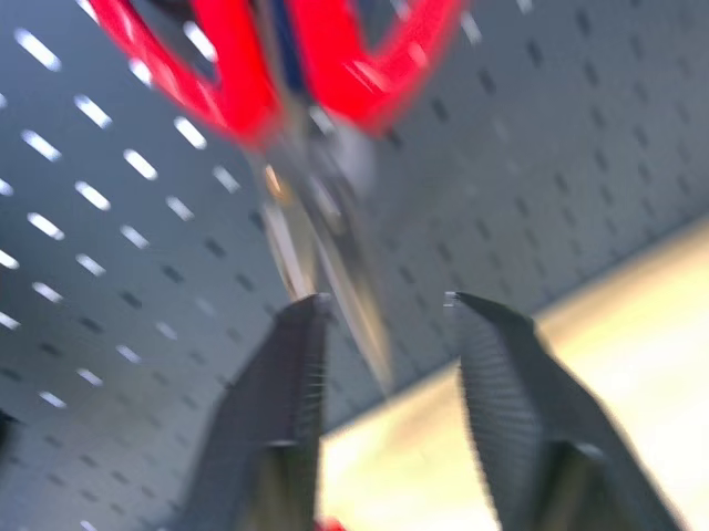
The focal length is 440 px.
So how far away from us is the surface at (215,155) in this picture?
Answer: Approximately 0.175 m.
The surface at (644,72) nearer to the lens than the surface at (61,191)? True or false?
Answer: false
how far behind the surface at (500,343), depth-wise, is the surface at (536,56)?
Answer: Close to 0.114 m.
